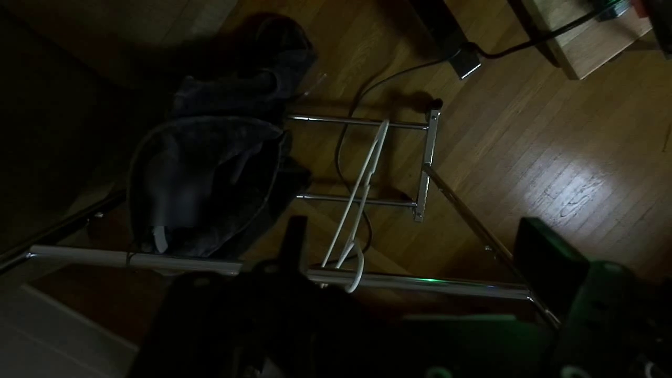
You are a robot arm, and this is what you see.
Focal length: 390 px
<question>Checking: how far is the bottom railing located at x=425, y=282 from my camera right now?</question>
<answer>52.0 cm.</answer>
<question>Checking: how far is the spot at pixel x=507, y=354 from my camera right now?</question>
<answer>8.5 cm.</answer>
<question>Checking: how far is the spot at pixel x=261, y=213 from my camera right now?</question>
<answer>105.5 cm.</answer>
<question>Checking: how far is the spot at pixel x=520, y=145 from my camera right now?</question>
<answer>132.8 cm.</answer>
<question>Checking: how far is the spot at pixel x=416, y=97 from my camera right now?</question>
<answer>128.5 cm.</answer>
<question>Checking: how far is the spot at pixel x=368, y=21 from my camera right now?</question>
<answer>121.8 cm.</answer>
